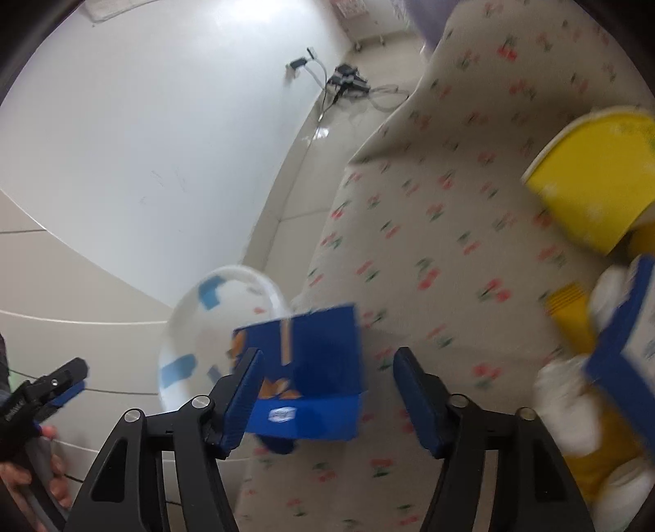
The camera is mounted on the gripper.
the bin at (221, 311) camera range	302mm
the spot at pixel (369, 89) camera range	967mm
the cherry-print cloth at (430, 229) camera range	149mm
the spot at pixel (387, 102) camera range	857mm
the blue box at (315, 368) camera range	123mm
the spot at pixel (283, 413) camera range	116mm
